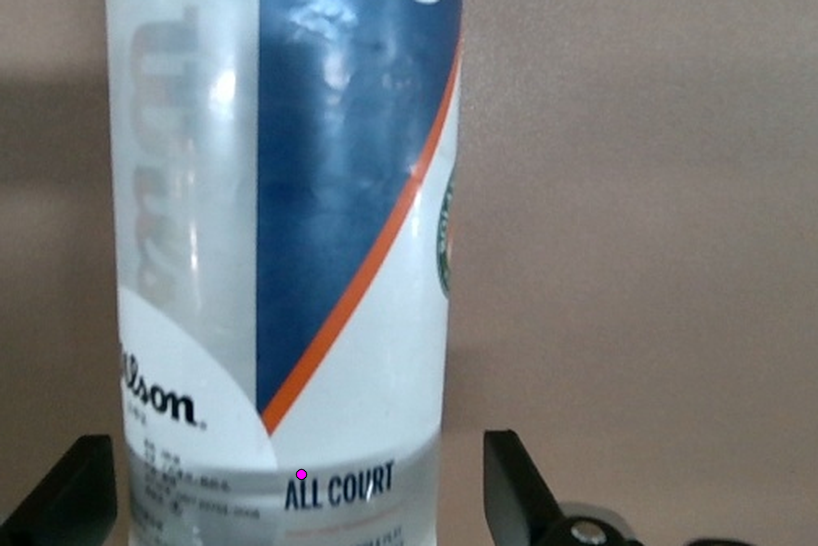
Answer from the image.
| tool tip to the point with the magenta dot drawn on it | 5 centimetres |
